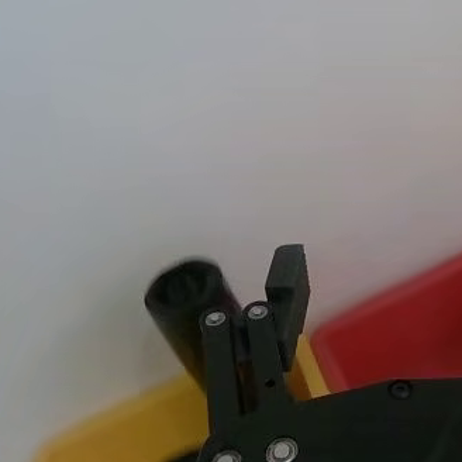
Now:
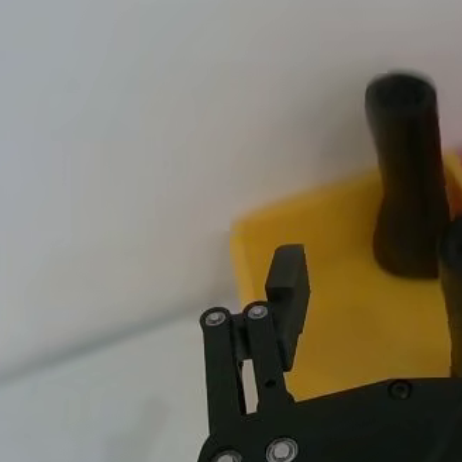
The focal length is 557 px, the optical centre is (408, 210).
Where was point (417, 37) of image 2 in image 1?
[218, 216]
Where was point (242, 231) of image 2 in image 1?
[46, 459]
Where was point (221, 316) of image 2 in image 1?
on the gripper
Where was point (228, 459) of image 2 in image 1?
on the gripper
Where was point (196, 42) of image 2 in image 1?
out of view
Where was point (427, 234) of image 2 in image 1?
hidden
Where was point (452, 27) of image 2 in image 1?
[260, 200]
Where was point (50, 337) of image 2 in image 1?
out of view
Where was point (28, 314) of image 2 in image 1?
out of view
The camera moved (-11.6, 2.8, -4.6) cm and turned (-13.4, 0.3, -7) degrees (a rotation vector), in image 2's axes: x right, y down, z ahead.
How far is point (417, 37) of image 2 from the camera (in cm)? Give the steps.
Same point in image 1: (218, 216)
Lens distortion: small
Without the rotation = (218, 216) rotated by (13.4, -0.3, 7) degrees = (218, 59)
Parallax in x = 218 - 417 = -199 px
Pixels from centre = 218 - 408 = -190 px
Depth = (focal length * move right - pixels from centre * move ahead) / parallax = (557 * (-11.6) - (-190) * (-4.6)) / (-199) = (-6461.2 - 874) / (-199) = -7335.2 / (-199) = 36.9 cm
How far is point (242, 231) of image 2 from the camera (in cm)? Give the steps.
Same point in image 1: (46, 459)
Lens distortion: too large to triangulate
Estimated depth: about 40.8 cm
